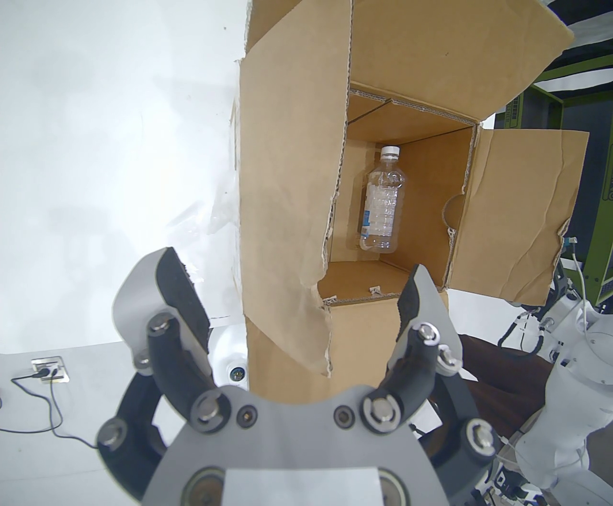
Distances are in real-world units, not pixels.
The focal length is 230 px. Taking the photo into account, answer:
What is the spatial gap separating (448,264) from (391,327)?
14.3 cm

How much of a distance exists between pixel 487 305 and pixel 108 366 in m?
2.470

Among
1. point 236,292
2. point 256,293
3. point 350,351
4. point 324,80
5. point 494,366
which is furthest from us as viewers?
point 494,366

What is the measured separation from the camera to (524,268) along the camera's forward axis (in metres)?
0.290

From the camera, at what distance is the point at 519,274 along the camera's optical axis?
29.4 cm

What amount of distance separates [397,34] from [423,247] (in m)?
0.293

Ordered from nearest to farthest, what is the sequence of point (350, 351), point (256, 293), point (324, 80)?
point (324, 80)
point (256, 293)
point (350, 351)

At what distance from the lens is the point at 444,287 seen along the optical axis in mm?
346

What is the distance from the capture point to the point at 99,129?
0.283 metres

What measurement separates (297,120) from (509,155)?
0.316 m

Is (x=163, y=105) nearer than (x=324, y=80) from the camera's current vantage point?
No

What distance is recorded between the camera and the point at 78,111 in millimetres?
270

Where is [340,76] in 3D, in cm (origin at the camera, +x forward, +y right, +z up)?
(10.4, 2.0, 8.4)

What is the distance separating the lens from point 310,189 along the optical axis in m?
0.129

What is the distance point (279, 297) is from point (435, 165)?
1.104ft

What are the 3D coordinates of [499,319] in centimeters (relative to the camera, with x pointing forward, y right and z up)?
(187.7, 174.0, -54.8)

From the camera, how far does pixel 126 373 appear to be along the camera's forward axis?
93.5cm

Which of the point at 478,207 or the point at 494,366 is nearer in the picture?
the point at 478,207

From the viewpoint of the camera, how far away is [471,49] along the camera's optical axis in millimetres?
187

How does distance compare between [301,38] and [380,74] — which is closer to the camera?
[301,38]

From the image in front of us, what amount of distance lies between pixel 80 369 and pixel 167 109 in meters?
1.127

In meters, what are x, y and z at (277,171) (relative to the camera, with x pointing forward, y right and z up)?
(0.153, -0.013, 0.057)

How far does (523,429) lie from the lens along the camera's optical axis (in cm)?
58.6
